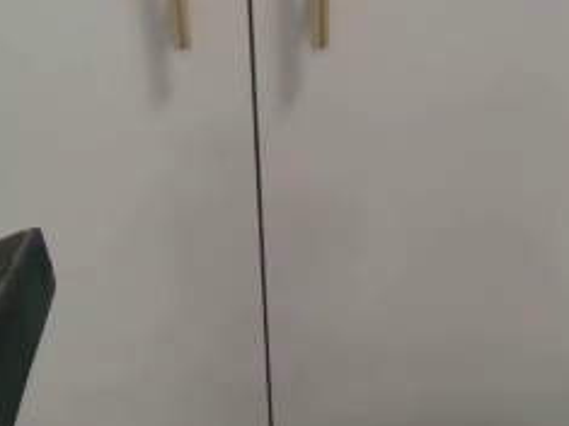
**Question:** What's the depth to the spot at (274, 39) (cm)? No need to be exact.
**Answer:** The spot at (274, 39) sits about 47 centimetres away.

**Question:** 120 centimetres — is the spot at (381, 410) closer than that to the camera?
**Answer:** Yes

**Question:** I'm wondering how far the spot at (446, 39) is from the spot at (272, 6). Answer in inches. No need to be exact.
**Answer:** That's roughly 4 inches.

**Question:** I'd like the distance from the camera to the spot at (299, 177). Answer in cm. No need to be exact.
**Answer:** 52 centimetres from the camera.

